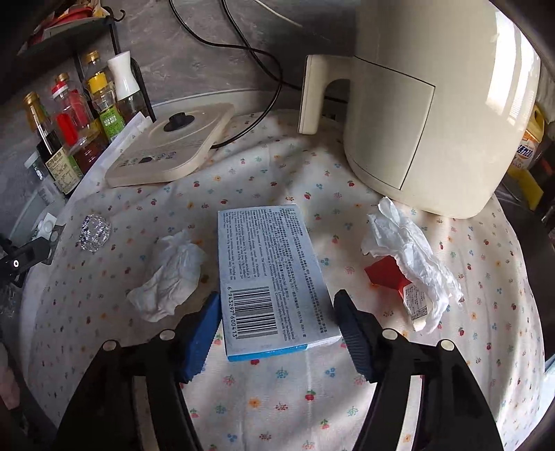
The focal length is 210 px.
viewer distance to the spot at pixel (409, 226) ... 14.0 cm
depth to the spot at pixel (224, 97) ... 34.0 cm
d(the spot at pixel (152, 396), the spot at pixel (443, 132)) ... 23.2 cm
